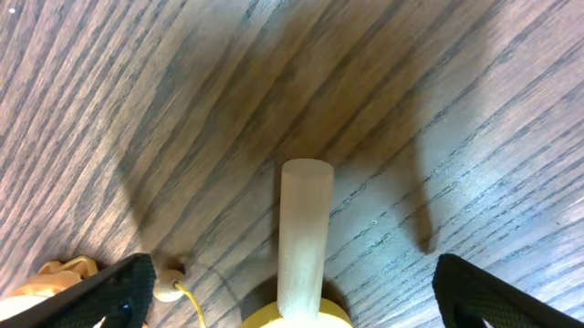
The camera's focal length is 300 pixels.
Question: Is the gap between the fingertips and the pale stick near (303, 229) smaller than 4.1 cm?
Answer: Yes.

